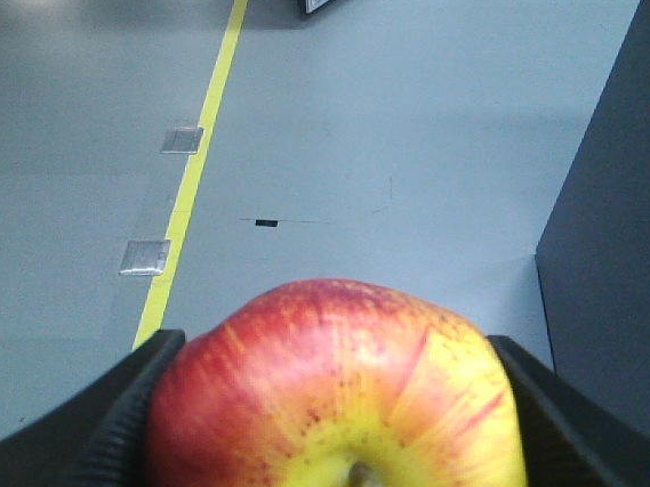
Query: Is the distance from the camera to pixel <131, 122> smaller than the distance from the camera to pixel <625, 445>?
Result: No
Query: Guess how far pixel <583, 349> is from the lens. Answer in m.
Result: 1.12 meters
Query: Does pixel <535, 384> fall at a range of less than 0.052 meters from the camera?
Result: No
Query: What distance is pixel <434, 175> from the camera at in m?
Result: 1.65 meters
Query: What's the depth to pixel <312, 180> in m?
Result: 1.67 meters
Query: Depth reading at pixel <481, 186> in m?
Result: 1.61 meters
